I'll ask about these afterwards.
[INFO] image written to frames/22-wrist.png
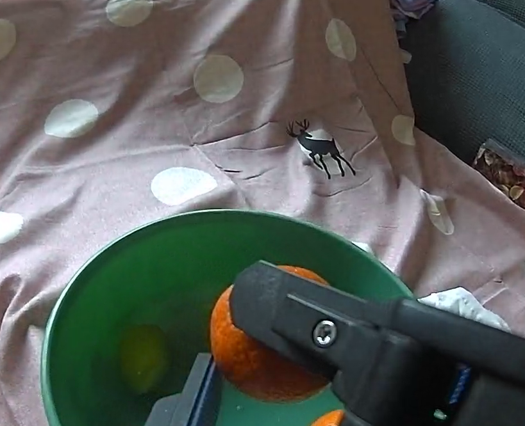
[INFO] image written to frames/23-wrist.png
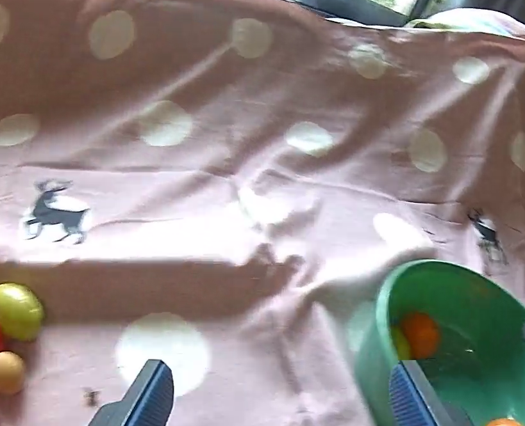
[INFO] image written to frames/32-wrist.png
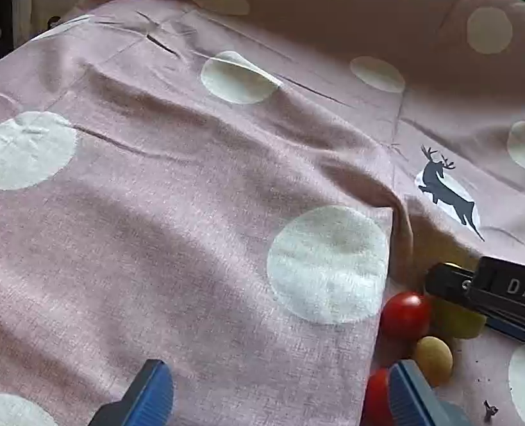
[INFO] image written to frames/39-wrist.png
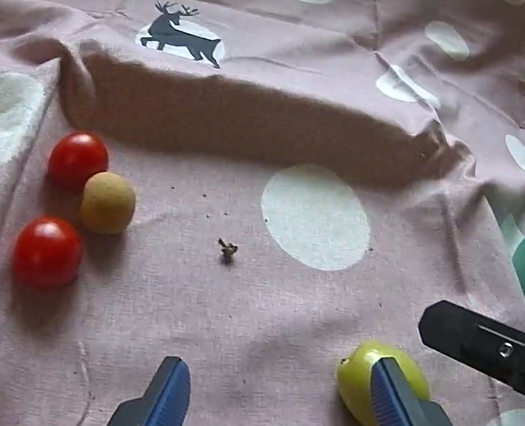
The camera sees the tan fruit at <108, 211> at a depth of 15.6 cm.
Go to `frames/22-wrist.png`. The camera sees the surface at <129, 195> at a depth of 37.1 cm.
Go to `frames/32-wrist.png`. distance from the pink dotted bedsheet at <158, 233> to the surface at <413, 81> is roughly 35.8 cm
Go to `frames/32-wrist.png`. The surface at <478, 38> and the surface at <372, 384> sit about 45.3 cm from each other.
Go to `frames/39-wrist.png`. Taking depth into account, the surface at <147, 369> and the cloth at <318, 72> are 25.8 cm apart.
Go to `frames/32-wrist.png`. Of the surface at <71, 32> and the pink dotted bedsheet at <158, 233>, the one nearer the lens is the pink dotted bedsheet at <158, 233>.
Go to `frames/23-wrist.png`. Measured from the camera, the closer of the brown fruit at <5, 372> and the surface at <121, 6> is the brown fruit at <5, 372>.
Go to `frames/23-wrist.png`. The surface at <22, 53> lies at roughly 42.7 cm from the camera.
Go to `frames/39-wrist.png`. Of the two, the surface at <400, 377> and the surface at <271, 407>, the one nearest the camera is the surface at <400, 377>.
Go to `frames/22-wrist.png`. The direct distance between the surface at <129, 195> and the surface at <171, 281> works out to 15.7 cm.
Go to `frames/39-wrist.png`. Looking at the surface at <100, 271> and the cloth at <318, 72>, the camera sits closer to the surface at <100, 271>.
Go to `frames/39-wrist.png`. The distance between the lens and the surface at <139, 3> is 28.5 cm.
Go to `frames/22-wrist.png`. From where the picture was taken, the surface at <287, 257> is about 26.0 cm away.
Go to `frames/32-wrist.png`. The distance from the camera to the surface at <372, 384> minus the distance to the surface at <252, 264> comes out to -3.3 cm.
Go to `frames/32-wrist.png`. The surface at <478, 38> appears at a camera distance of 41.0 cm.
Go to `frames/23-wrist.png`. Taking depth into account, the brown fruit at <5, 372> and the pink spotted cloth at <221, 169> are 32.1 cm apart.
